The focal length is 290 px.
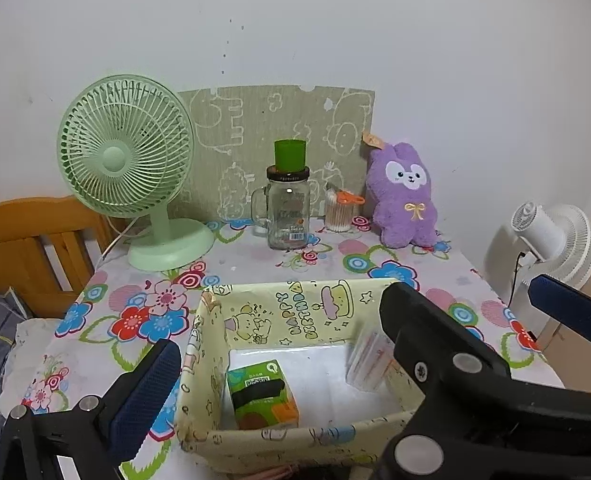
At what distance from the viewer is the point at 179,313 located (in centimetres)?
37.6

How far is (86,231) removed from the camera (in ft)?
1.95

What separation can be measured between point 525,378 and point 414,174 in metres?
0.42

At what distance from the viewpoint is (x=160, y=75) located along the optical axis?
0.47 meters

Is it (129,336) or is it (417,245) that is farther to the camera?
(417,245)

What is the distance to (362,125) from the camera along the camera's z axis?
22.44 inches

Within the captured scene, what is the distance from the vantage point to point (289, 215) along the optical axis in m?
0.49

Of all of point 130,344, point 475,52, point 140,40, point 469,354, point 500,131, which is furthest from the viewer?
point 500,131

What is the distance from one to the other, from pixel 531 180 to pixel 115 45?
1.14 metres

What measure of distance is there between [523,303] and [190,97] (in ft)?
4.42

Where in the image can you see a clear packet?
[368,361]

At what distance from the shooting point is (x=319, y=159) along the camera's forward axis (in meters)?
0.60

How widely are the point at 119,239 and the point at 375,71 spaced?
64.8 centimetres

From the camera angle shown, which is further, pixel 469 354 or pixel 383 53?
pixel 383 53

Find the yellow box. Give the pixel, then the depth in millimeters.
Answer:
[297,444], 146 millimeters

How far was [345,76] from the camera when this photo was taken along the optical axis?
1.692 feet

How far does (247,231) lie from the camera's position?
58.9cm

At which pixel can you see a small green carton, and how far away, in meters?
(263, 394), 0.235 meters

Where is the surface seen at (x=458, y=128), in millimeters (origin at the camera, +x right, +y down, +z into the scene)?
(387, -273, 583)

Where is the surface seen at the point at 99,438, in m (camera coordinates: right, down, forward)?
(-0.053, 0.052, 0.051)
